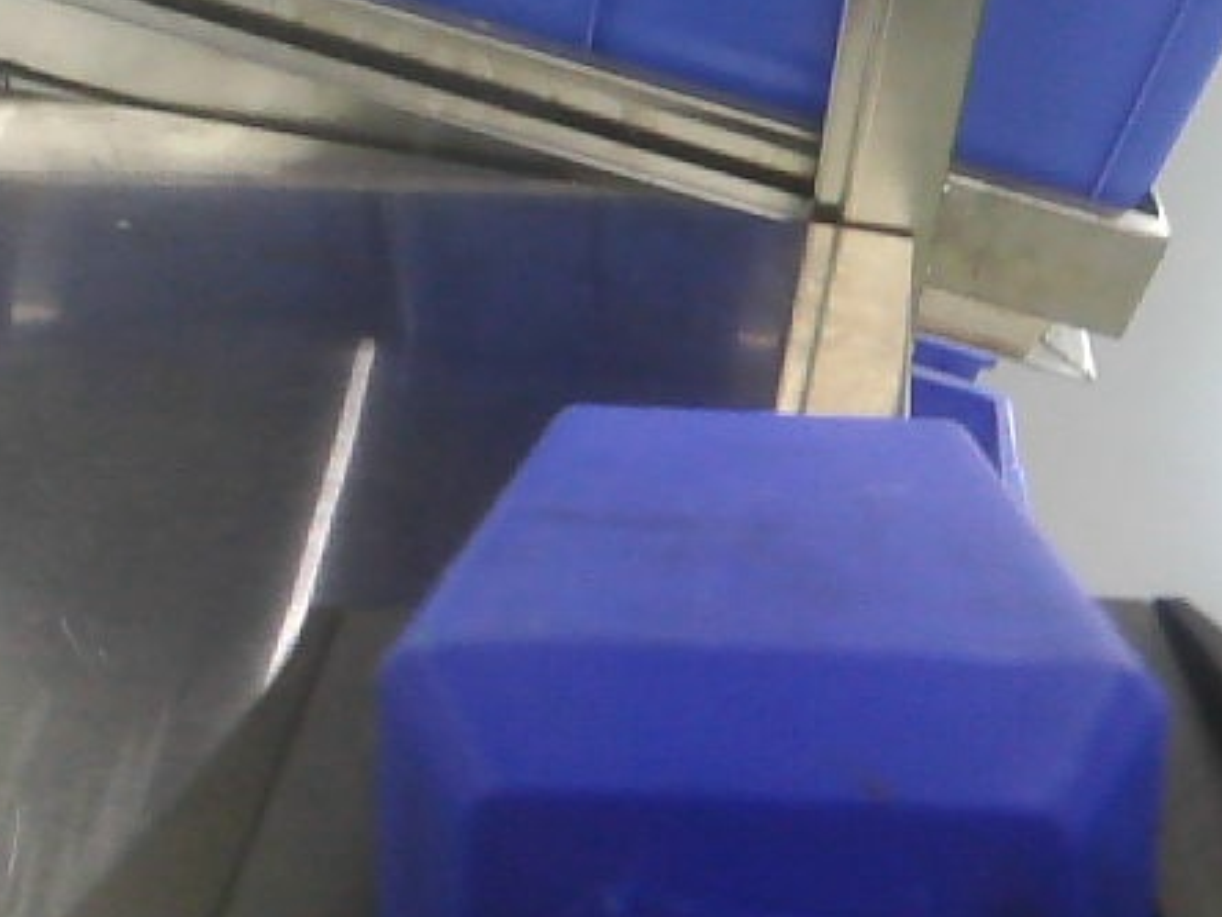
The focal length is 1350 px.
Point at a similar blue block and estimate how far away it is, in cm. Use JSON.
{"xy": [758, 698], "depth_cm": 7.1}
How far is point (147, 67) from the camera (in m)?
0.689
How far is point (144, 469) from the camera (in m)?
0.463
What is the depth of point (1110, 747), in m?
0.068
